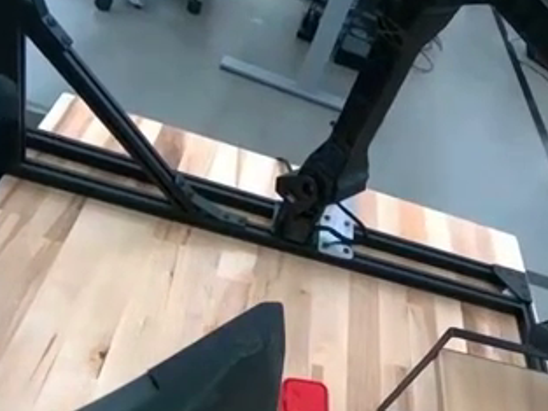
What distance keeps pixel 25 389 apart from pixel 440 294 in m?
0.521

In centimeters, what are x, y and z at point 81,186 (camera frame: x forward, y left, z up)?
(73.9, 22.7, 2.2)

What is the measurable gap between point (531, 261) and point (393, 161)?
26.27 inches

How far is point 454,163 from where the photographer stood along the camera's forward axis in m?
2.390

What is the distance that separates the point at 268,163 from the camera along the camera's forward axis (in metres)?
0.878

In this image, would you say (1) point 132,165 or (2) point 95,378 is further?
(1) point 132,165

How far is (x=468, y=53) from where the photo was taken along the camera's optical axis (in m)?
3.229

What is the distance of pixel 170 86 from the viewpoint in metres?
2.189

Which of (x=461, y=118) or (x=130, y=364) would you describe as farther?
(x=461, y=118)

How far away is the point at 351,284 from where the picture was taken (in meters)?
0.763

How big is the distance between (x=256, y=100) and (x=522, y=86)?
173.6 cm

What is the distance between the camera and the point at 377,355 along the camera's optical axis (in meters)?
0.693

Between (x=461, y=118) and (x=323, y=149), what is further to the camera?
(x=461, y=118)

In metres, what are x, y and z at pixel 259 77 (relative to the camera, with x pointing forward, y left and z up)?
(2.370, 0.046, 0.512)

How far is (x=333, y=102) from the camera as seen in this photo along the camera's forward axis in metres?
2.412

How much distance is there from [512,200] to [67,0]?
1.937 metres

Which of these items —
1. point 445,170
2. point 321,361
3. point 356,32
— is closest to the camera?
point 321,361

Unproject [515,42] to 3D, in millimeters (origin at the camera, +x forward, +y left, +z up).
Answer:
(3541, -1554, 1055)

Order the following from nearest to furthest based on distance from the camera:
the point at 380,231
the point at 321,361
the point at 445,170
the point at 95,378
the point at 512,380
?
the point at 512,380 → the point at 95,378 → the point at 321,361 → the point at 380,231 → the point at 445,170

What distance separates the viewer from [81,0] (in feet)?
7.873

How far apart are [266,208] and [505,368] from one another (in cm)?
38.2

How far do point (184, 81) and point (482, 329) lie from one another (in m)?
1.715

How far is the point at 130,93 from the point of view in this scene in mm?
2098
